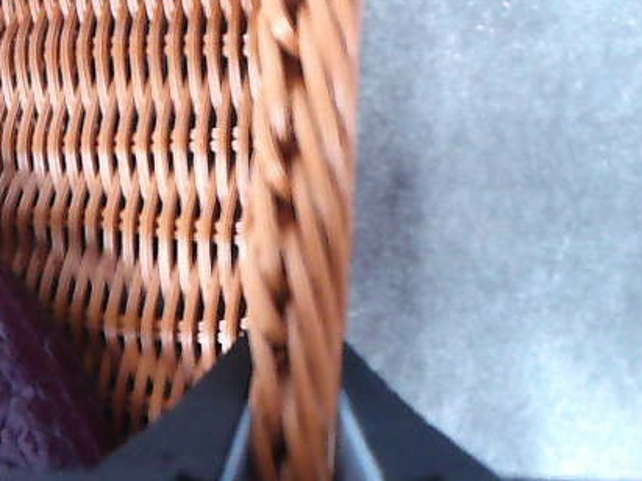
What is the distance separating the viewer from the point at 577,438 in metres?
0.152

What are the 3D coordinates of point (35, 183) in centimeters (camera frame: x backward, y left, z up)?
(-18.9, 7.8, 1.6)

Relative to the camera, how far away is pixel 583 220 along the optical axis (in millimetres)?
150

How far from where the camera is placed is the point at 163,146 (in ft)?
0.584

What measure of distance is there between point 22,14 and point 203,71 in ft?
0.200

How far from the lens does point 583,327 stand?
0.495 feet

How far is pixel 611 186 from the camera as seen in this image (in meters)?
0.148

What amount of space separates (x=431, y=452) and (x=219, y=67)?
0.381 ft

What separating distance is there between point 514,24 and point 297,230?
0.085m

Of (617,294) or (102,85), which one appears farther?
(102,85)

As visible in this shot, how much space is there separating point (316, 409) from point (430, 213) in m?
0.075

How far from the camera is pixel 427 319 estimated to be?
0.535 feet

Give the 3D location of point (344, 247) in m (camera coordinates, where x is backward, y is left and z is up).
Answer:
(-0.103, -0.003, -0.001)

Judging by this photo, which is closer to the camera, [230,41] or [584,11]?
[584,11]

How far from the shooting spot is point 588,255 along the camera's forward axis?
15.0 centimetres

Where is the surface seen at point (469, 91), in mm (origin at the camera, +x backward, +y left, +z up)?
(-158, -33, 34)

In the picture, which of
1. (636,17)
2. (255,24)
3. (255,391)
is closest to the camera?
(255,391)

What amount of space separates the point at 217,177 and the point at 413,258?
5.2cm

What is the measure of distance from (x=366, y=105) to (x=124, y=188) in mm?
67

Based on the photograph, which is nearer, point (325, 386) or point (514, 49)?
point (325, 386)

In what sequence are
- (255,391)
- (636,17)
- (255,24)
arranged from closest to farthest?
1. (255,391)
2. (636,17)
3. (255,24)

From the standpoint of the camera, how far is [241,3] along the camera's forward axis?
0.563 feet

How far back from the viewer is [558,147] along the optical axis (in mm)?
152
